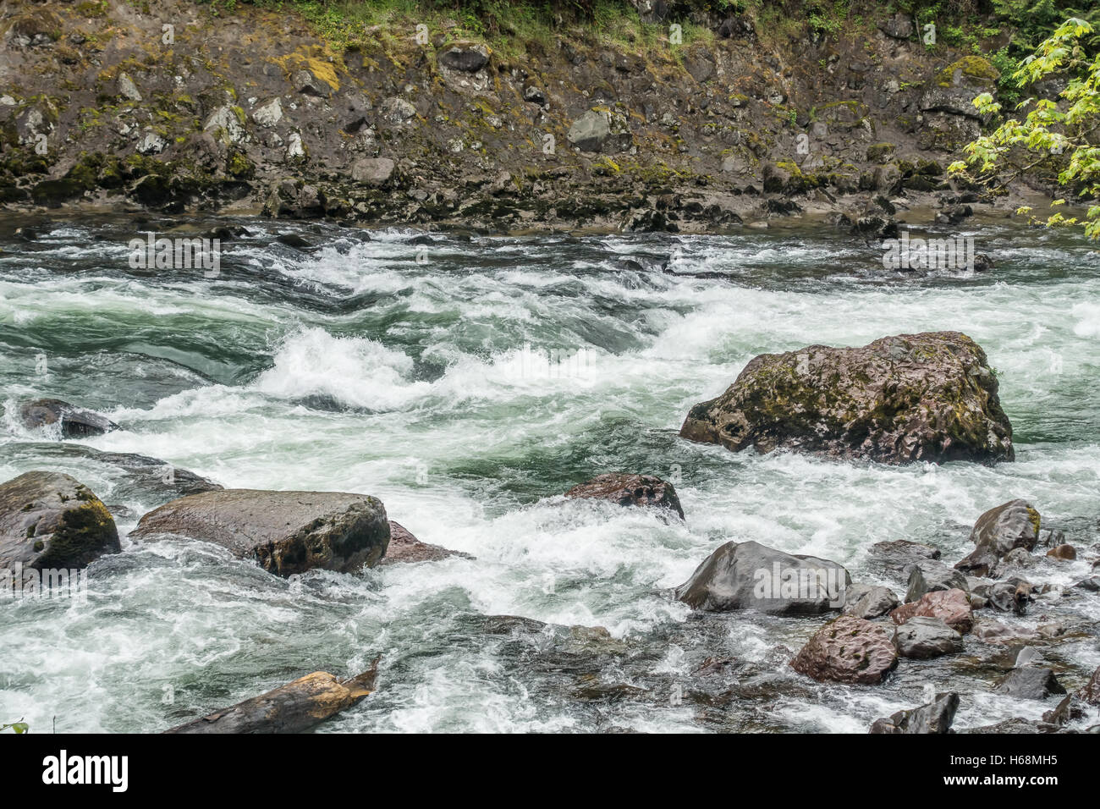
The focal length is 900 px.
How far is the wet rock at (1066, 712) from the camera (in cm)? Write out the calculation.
Endpoints: (1045, 722), (1077, 696)
Actual span ≈ 24.2 cm
Span in the image = sqrt((1077 - 1045)^2 + (722 - 696)^2) = 41 px
Depth = focal length * actual span / span in the image = 900 * 24.2 / 41 = 531.2 cm
